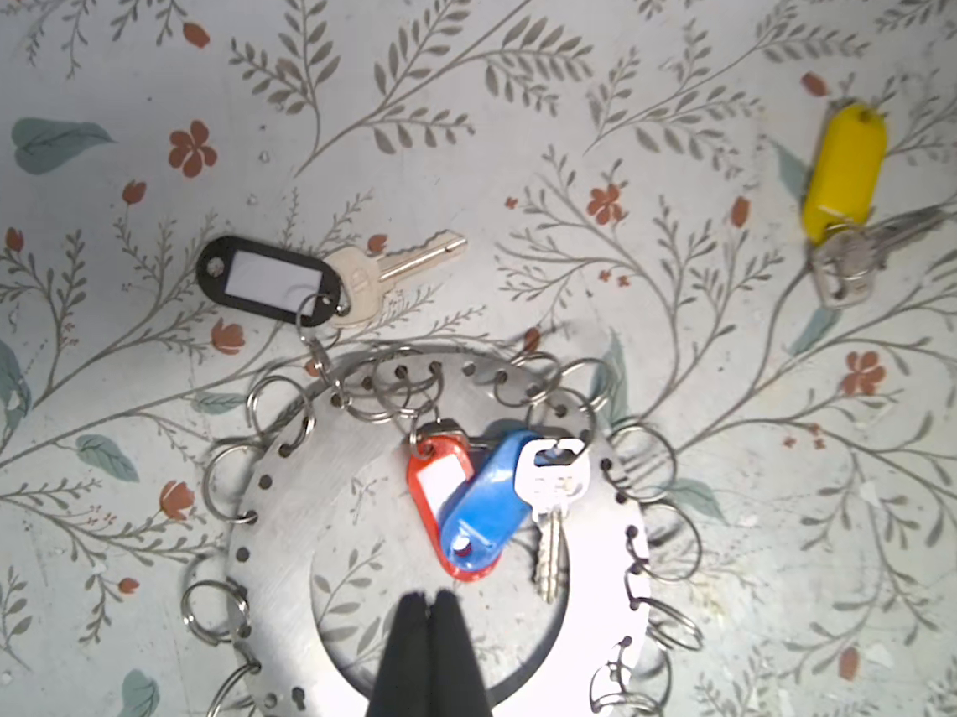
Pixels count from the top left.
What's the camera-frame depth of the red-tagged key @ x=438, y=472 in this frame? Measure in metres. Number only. 0.189
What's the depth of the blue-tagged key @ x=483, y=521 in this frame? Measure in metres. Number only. 0.184
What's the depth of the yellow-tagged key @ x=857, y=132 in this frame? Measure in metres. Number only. 0.196
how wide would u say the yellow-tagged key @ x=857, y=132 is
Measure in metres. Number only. 0.023
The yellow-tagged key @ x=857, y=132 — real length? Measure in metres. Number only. 0.041
